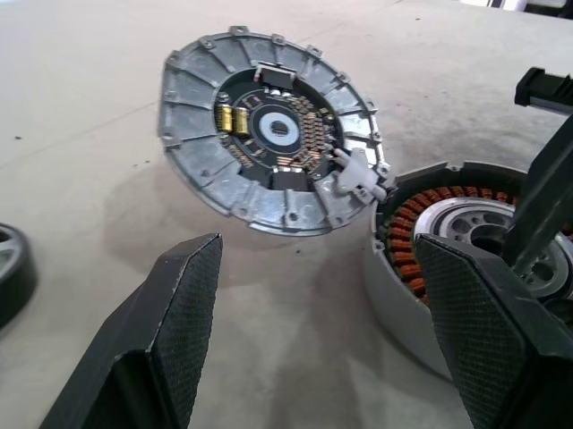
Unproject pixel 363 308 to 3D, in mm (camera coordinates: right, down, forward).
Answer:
(29, 34, 136)

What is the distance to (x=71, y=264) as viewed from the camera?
146mm

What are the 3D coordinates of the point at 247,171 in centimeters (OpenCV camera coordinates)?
(-1.3, -1.7, 12.4)

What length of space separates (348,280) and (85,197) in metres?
0.13

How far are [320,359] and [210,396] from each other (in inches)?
1.47

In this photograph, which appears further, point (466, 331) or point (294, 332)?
point (294, 332)

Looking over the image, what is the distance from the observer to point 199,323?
8.1cm

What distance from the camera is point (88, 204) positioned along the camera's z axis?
0.17m

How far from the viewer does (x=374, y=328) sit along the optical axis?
5.12 inches

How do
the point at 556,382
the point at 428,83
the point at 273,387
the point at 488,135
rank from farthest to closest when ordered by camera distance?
1. the point at 428,83
2. the point at 488,135
3. the point at 273,387
4. the point at 556,382

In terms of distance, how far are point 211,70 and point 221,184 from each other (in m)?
0.05

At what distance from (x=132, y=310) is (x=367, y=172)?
0.10 meters

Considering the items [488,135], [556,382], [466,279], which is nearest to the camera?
[556,382]

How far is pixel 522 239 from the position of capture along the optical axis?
104 millimetres

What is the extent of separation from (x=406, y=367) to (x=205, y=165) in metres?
0.09

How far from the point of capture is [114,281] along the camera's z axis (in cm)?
14.1

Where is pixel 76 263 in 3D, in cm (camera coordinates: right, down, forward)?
(-8.7, 1.8, 14.7)

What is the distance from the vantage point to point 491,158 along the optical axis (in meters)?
0.21

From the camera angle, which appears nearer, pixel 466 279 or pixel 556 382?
pixel 556 382

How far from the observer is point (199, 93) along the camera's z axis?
0.402 ft

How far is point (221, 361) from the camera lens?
11.9cm

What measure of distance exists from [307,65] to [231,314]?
0.346ft

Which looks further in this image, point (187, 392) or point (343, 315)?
point (343, 315)
